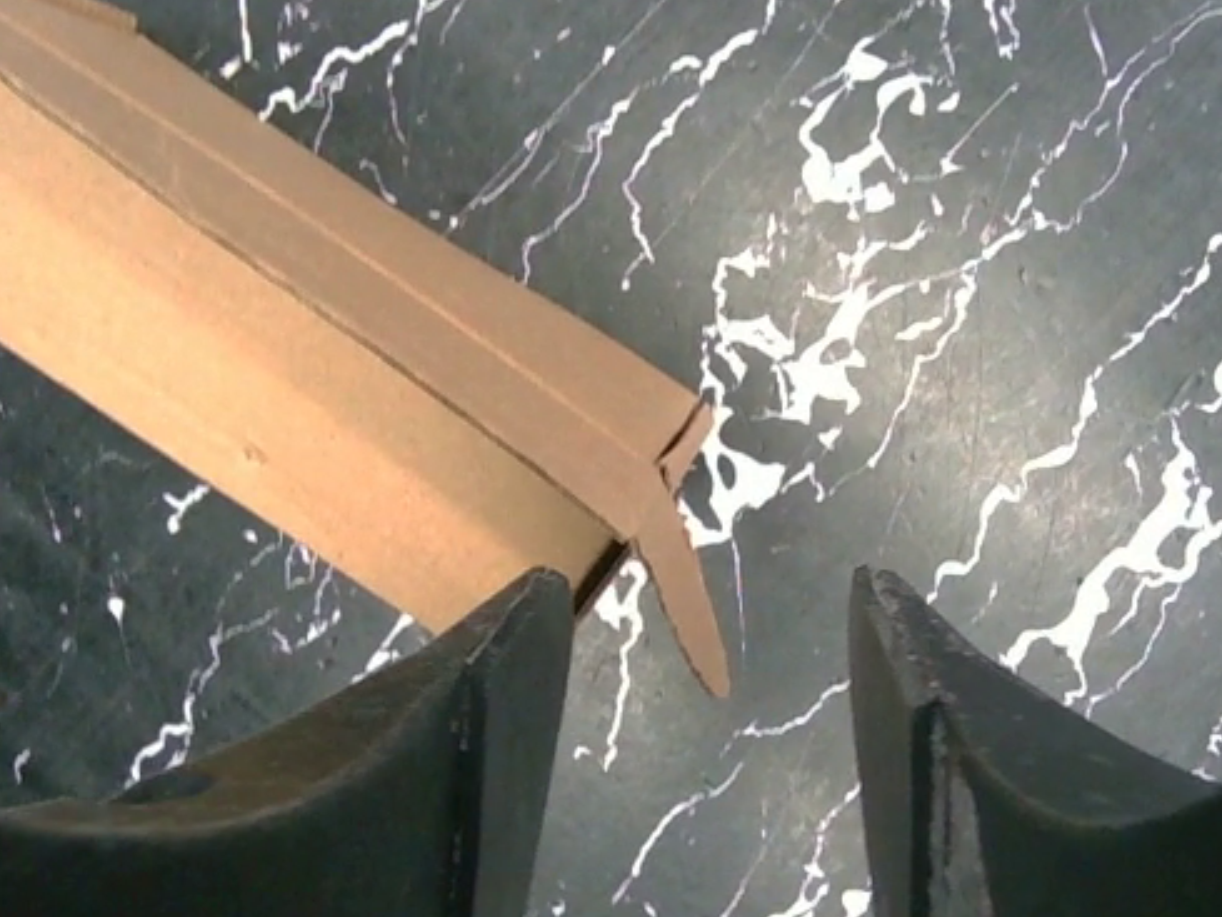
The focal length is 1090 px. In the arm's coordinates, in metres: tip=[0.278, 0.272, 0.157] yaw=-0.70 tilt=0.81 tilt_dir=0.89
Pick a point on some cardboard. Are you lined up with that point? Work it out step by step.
Cardboard: pixel (296, 341)
Spot straight below the gripper: (736, 497)
Error right in the image ≈ -0.075 m
Error up in the image ≈ 0.038 m
Image right, in the arm's axes = (cos(yaw), sin(yaw)) = (cos(-0.70), sin(-0.70)) = (0.765, -0.644)
Image up, in the arm's axes = (-sin(yaw), cos(yaw)) = (0.644, 0.765)
Move = error right · image right + error up · image up = -0.075 · (0.765, -0.644) + 0.038 · (0.644, 0.765) = (-0.033, 0.077) m
Goal = tip + move = (0.278, 0.272) + (-0.033, 0.077) = (0.245, 0.349) m
Distance to move = √((-0.033)² + 0.077²) = 0.084 m
Lined up (within 0.02 m)? 0.084 ≥ 0.02, so no
